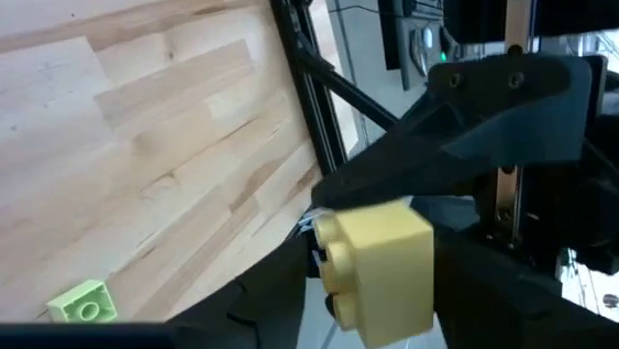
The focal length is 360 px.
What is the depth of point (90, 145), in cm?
28.4
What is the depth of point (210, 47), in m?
0.400
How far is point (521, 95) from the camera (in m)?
0.109
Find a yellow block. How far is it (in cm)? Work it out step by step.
Location: (382, 271)
Edge pixels: (368, 207), (391, 344)
Apparent span = √((391 - 368)² + (344 - 207)²) = 139 px
Actual span ≈ 3.5 cm
Depth = focal length · actual span / apparent span = 360 · 3.5 / 139 = 9.1 cm
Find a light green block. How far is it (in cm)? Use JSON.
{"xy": [85, 304], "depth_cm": 26.1}
